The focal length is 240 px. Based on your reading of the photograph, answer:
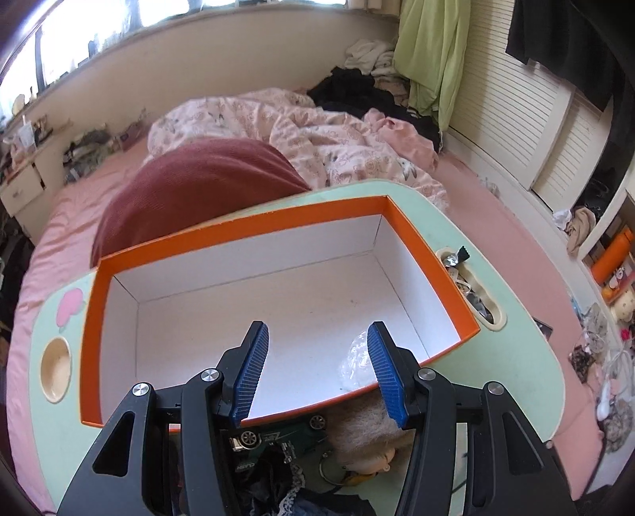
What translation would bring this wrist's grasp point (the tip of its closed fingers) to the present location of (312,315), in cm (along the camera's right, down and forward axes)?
(-0.4, 1.1, 8.9)

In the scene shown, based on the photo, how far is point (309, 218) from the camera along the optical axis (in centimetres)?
22.1

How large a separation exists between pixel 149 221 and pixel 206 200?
0.272 ft

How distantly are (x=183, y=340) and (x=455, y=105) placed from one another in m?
1.179

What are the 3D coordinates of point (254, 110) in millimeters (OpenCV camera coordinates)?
(-167, -420, 554)

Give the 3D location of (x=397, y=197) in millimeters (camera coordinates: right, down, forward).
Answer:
(121, -101, 341)

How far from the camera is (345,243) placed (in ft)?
0.818

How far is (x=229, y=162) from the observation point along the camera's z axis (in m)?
0.309

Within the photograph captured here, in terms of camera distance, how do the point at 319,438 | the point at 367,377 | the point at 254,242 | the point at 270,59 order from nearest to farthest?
the point at 319,438 < the point at 367,377 < the point at 254,242 < the point at 270,59

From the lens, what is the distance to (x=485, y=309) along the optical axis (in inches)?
9.12

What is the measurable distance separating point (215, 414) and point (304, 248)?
19.2 cm

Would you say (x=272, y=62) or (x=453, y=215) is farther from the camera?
(x=272, y=62)

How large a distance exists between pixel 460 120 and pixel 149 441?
46.76 inches

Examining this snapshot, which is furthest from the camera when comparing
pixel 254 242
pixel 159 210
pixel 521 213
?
pixel 521 213

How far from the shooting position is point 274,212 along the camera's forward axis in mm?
207

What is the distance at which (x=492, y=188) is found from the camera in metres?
0.756

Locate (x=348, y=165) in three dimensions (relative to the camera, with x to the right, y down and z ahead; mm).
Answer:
(68, -208, 483)

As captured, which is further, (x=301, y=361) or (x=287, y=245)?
(x=287, y=245)

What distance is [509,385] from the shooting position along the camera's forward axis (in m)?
0.176

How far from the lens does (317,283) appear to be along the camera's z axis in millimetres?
239

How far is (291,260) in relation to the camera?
0.797 feet

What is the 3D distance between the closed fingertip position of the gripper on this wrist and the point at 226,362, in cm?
6.2

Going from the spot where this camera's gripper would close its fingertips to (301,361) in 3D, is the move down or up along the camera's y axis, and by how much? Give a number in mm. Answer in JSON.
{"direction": "down", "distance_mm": 47}

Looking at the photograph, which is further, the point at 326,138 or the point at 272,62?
the point at 272,62

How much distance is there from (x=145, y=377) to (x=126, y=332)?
0.159 feet

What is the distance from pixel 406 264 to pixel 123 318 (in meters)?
0.284

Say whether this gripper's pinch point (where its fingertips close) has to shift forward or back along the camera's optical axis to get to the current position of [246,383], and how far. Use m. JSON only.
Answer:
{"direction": "back", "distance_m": 0.056}
